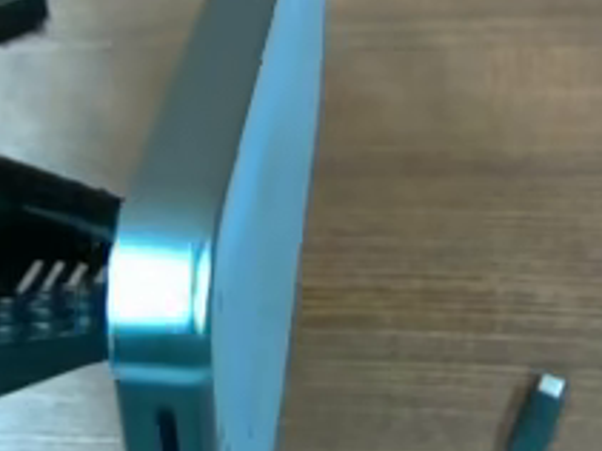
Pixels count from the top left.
Distance of the surface at (537,121) from the lens?
Answer:
34.0 cm.
Depth reading at the surface at (155,261)?
Answer:
6.4 cm.
Identify the one closer to the camera: the surface at (409,261) or the surface at (9,201).
Answer:
The surface at (9,201).
For this image, determine the depth of the surface at (383,286).
Answer:
33.5 cm.
Let me know the depth of the surface at (472,32).
Answer:
35.0 cm.
is the surface at (201,67) closer than 4 cm to the camera
(Y/N)
Answer:
N.
Q: distance between the surface at (537,121) and the surface at (155,261)?
Answer:
29.6 cm.
Could you work out the distance between the surface at (383,286) and the surface at (472,32)?
Answer:
10.2 cm.
